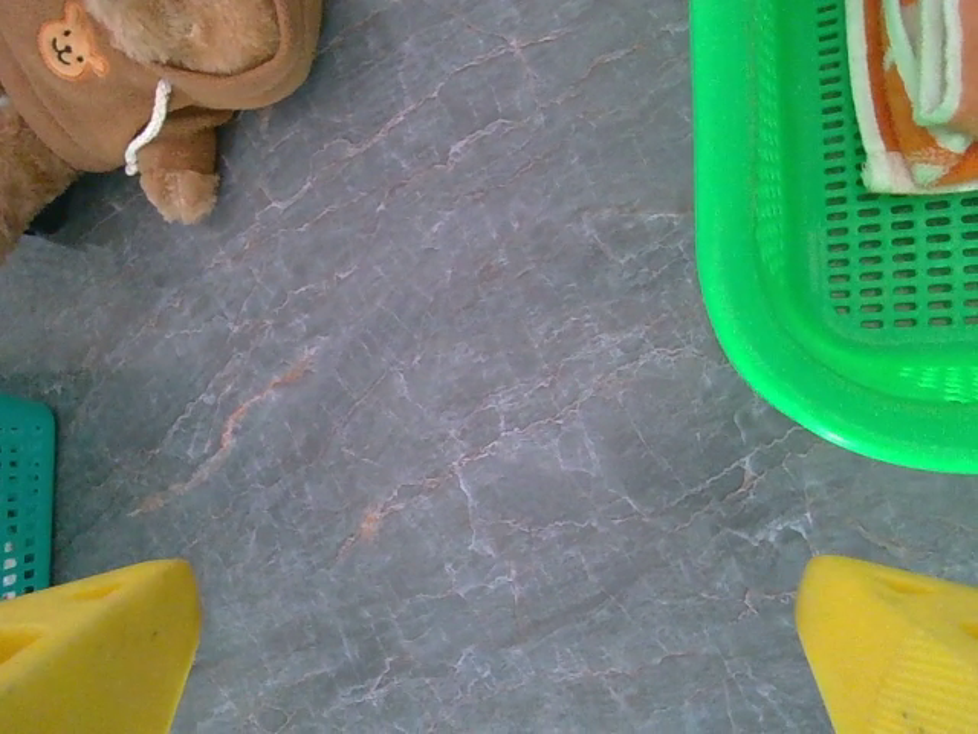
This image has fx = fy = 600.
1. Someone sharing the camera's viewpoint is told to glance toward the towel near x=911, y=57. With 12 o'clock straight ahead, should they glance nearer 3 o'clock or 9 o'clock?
3 o'clock
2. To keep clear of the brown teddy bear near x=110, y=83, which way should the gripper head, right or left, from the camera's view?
Right
